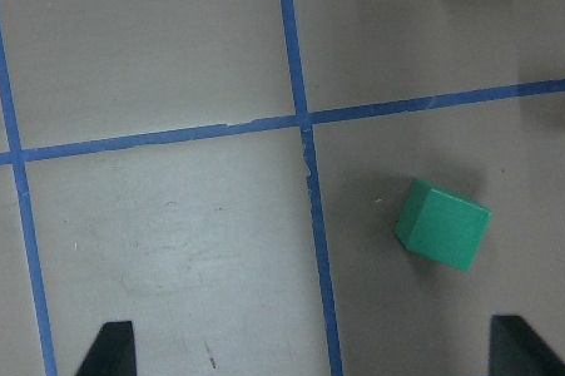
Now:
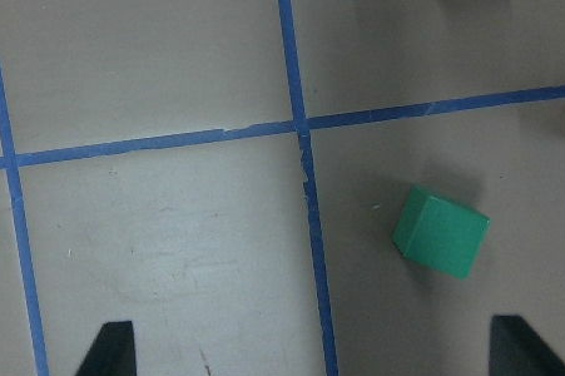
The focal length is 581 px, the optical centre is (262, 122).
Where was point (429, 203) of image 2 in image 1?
[430, 196]
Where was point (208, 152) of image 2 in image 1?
[212, 146]
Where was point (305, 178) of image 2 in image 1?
[307, 172]
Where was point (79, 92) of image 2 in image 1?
[84, 88]
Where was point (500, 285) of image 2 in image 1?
[502, 277]
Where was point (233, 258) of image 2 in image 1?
[237, 252]
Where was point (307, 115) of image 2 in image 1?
[309, 110]
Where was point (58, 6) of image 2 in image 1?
[63, 4]
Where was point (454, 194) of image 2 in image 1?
[456, 188]
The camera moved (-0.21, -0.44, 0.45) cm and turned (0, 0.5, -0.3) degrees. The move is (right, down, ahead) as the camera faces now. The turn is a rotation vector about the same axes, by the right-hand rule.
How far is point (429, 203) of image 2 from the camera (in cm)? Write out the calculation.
In image 1: (430, 196)
Lens distortion: small
With the camera's turn undone = (430, 196) rotated by (0, -0.5, 0.3) degrees = (424, 197)
Disparity in y = 197 - 203 = -6 px, too small to triangulate
Depth by eye ≈ 42.0 cm
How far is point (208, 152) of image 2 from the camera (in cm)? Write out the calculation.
In image 1: (212, 146)
Lens distortion: small
With the camera's turn undone = (212, 146) rotated by (0, -0.5, 0.3) degrees = (207, 146)
Disparity in y = 146 - 152 = -6 px, too small to triangulate
Depth by eye ≈ 47.0 cm
